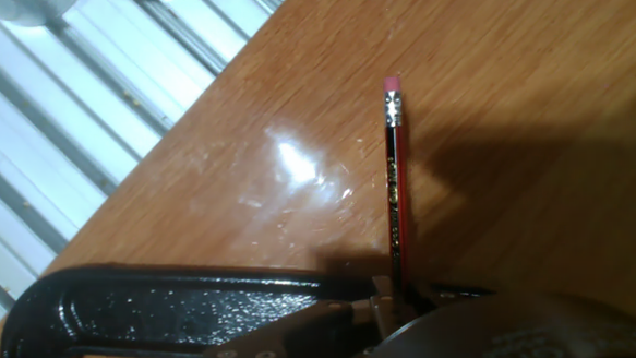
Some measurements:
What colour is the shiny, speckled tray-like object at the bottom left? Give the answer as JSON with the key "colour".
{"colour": "black"}
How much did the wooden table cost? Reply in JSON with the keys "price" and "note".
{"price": null, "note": "The photo doesn't show what the table cost, so I can't tell."}
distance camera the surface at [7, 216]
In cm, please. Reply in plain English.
The distance from the camera to the surface at [7, 216] is 28.3 centimeters.
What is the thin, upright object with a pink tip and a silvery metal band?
A pencil with an eraser
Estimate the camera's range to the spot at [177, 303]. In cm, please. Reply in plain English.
The spot at [177, 303] is at a depth of 26.2 centimeters.
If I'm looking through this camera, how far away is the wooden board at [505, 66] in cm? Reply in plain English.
The camera is separated from the wooden board at [505, 66] by 25.7 centimeters.
